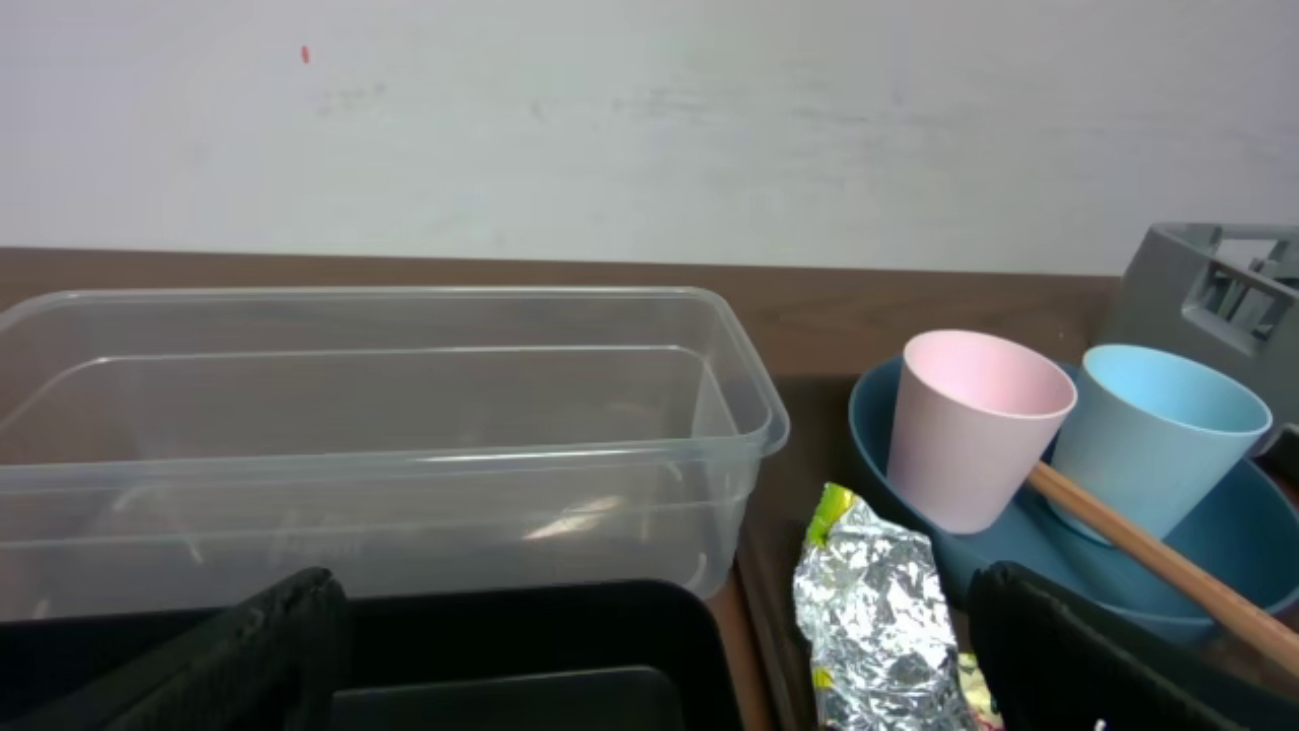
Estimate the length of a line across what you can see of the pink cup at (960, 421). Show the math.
Real size ≈ 6.6 cm
Edges: (901, 382), (1030, 467)
Size in pixels = √((1030 − 901)² + (467 − 382)²) = 154 px
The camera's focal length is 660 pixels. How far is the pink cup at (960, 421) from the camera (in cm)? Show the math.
Depth = focal length × real size ÷ size in pixels = 660 × 6.6 ÷ 154 = 28.3 cm
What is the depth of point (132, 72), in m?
0.499
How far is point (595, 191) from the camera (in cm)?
57.8
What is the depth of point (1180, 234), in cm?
48.9
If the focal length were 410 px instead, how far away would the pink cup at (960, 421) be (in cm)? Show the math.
Depth = focal length × real size ÷ size in pixels = 410 × 6.6 ÷ 154 = 17.6 cm
